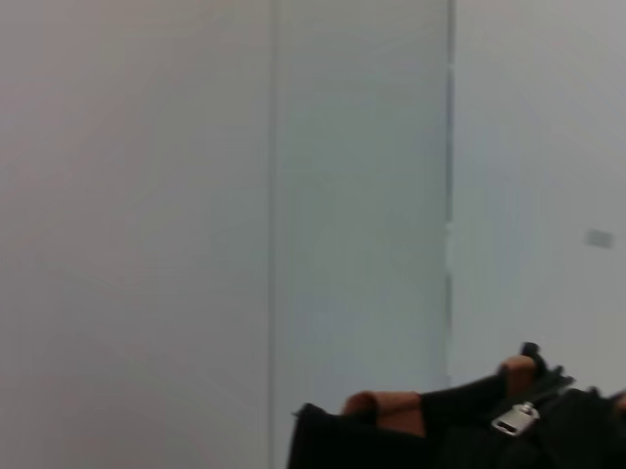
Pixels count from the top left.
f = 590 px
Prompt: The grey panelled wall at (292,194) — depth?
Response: 607 millimetres.

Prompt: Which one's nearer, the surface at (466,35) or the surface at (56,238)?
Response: The surface at (56,238).

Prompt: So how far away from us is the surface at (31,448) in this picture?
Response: 405 millimetres.

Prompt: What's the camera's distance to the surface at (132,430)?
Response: 462 millimetres.

